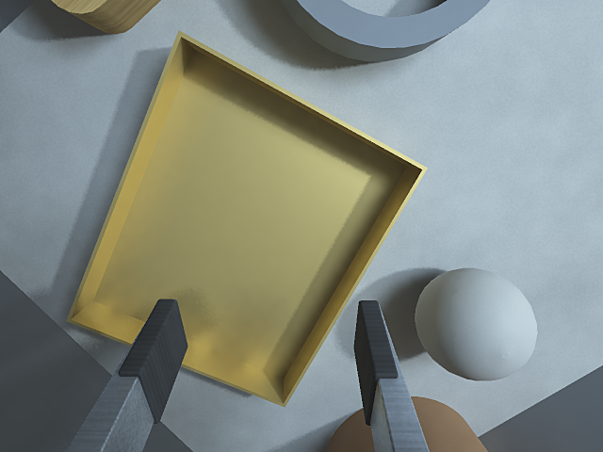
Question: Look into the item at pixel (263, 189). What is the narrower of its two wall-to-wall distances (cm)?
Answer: 10.9

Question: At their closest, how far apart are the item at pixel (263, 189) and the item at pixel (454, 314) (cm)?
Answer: 3.0

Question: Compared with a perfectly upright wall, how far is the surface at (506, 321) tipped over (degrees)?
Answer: 57

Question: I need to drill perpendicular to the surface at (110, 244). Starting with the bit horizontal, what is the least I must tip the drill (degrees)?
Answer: 1

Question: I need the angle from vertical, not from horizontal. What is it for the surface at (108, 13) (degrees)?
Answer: 0

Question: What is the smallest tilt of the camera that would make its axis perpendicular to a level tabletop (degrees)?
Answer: 15

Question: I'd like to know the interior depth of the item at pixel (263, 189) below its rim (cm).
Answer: 1.8

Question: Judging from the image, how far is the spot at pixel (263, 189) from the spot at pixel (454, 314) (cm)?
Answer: 10.1

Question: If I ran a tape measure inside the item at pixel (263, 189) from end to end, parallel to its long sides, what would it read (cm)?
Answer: 13.3

